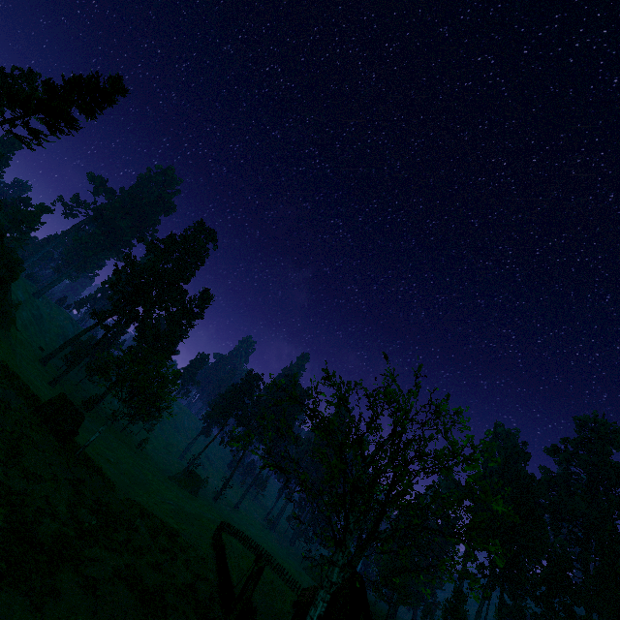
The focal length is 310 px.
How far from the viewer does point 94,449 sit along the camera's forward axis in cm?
3616

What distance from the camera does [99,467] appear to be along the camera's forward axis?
3108 cm

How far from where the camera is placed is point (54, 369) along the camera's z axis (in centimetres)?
6181

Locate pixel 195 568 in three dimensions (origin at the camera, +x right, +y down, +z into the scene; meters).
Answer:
(-9.40, 21.15, 25.39)

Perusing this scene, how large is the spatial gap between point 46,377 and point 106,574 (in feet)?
150

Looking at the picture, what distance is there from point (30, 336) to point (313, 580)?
80.1m

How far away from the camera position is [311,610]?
13.6m

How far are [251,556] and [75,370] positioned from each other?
62.7m

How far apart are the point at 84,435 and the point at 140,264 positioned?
115 ft

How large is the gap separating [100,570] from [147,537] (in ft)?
29.9

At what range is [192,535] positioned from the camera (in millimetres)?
32969

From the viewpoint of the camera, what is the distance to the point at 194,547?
2966cm

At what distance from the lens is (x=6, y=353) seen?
1173 inches

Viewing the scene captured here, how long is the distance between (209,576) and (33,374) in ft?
105

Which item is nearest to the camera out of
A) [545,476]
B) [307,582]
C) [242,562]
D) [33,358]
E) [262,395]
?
[262,395]

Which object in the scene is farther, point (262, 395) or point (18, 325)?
point (18, 325)

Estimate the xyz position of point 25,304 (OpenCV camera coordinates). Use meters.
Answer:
(-67.93, -1.27, 74.06)

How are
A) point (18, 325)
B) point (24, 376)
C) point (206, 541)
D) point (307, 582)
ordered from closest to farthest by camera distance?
point (24, 376), point (206, 541), point (307, 582), point (18, 325)

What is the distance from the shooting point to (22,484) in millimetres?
16859

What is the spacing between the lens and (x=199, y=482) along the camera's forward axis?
64.1 metres

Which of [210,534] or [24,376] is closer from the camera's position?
[24,376]

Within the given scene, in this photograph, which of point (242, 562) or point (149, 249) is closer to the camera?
point (242, 562)

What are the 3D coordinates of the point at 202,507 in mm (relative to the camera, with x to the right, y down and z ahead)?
(-19953, 36745, 57781)
